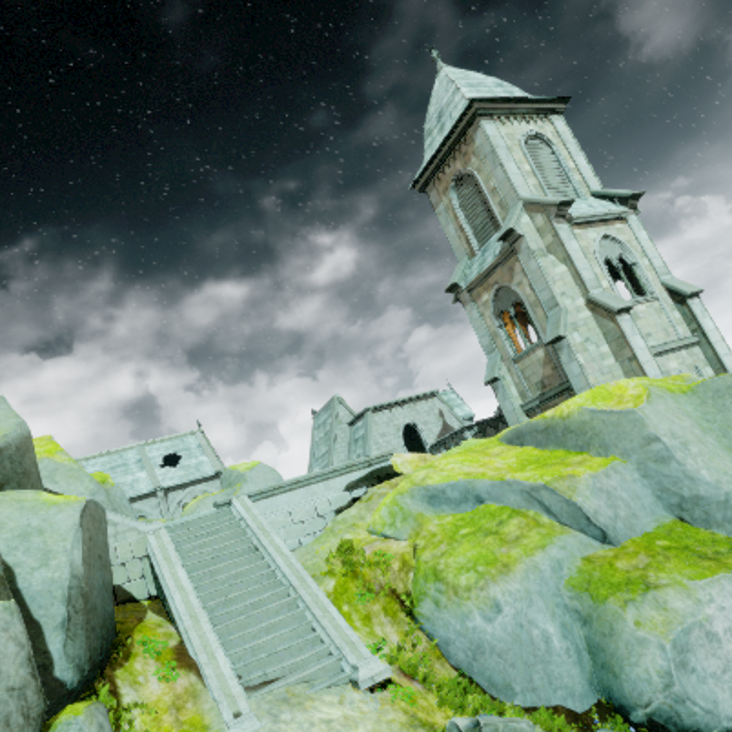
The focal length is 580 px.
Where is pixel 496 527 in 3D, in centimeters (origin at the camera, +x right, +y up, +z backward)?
(311, -399, -1457)

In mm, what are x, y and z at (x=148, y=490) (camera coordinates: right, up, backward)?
(-19449, -11172, -49673)

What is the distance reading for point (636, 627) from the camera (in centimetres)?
1143

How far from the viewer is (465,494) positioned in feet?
52.4

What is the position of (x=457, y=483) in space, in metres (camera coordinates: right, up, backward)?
(2.42, -3.24, -16.12)

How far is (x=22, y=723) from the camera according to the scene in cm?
668

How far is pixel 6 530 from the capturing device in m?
9.58

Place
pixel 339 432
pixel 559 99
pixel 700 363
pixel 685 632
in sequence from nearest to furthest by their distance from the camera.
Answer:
pixel 685 632, pixel 700 363, pixel 559 99, pixel 339 432

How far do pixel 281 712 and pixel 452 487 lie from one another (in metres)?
7.71

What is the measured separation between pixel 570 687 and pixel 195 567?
870 cm

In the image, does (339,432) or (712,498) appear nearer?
(712,498)

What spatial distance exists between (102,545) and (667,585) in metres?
11.4

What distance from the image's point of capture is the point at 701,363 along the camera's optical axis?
2418 cm

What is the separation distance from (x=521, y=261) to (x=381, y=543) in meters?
14.3

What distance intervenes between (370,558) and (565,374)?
1287 cm

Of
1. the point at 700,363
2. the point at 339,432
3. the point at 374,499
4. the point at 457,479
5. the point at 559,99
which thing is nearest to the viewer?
the point at 457,479

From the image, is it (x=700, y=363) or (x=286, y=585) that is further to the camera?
(x=700, y=363)

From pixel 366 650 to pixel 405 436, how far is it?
37684 millimetres

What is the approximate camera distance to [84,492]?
860 inches

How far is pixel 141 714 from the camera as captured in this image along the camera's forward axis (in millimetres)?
9923

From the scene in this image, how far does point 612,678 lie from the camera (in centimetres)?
1167

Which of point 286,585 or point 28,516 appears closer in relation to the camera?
point 28,516

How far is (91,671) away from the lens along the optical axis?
9.85 metres
